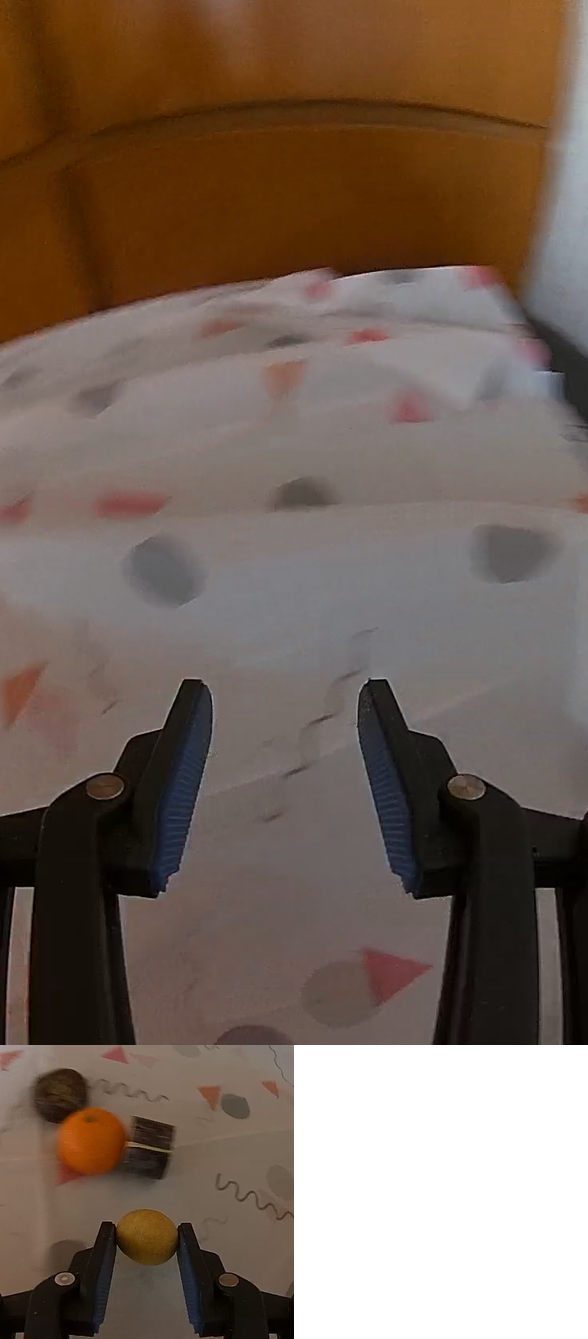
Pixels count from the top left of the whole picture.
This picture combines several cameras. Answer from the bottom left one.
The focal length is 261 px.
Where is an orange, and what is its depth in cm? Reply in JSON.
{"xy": [91, 1141], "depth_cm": 14.2}
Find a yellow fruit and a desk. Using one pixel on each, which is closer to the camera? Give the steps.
Yellow fruit: at (146, 1237), depth ≈ 10.7 cm
Desk: at (231, 1070), depth ≈ 25.1 cm
Comparison: 10.7 < 25.1
Answer: yellow fruit
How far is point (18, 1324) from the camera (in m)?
0.06
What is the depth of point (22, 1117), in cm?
17.4
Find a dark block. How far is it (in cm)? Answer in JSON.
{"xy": [150, 1147], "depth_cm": 14.4}
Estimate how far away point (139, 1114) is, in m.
0.20
